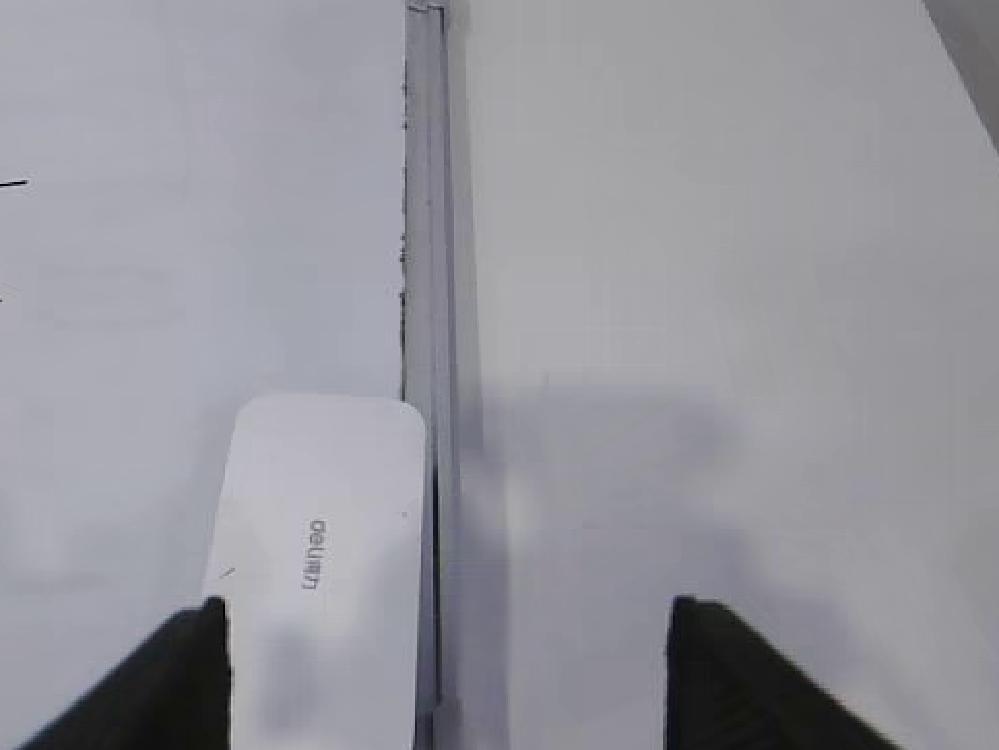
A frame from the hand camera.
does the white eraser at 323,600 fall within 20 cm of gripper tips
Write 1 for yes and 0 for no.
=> 1
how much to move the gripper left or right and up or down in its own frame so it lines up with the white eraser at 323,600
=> left by 3.3 cm and down by 8.4 cm
